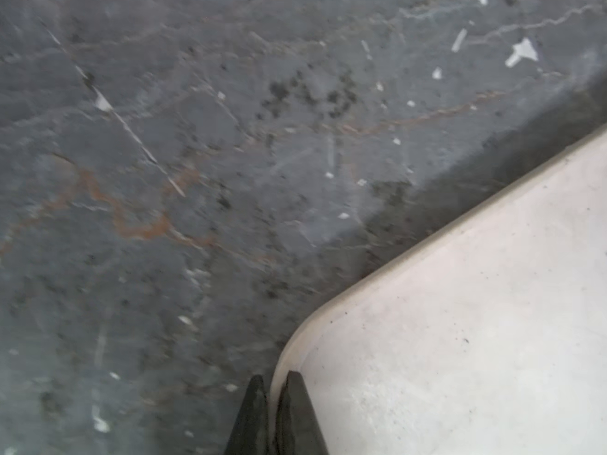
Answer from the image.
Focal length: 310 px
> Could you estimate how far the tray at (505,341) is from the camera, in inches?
Looks like 4.1 inches.
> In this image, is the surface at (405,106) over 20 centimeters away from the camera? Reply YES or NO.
NO
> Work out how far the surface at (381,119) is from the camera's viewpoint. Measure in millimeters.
It's about 101 millimeters away.
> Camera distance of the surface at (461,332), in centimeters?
10.4 centimeters, roughly.
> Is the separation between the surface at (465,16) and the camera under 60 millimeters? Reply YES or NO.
NO
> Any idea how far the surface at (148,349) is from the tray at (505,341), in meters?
I get 0.112 meters.
